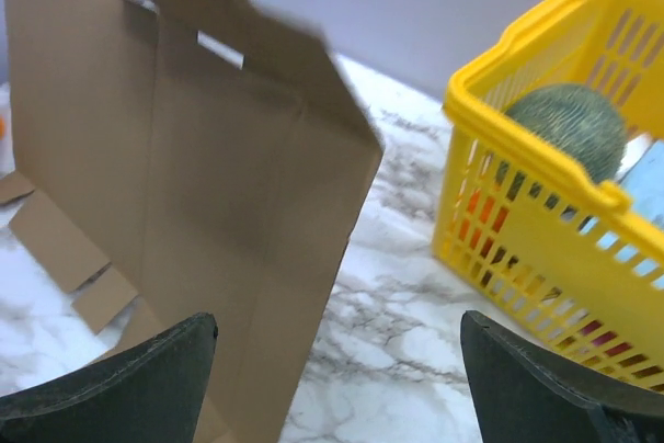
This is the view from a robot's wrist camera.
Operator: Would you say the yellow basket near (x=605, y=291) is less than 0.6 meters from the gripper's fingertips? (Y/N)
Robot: Y.
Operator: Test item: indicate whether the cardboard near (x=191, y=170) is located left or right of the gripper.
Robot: The cardboard near (x=191, y=170)? left.
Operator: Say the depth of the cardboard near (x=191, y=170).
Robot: Close to 0.30 meters.
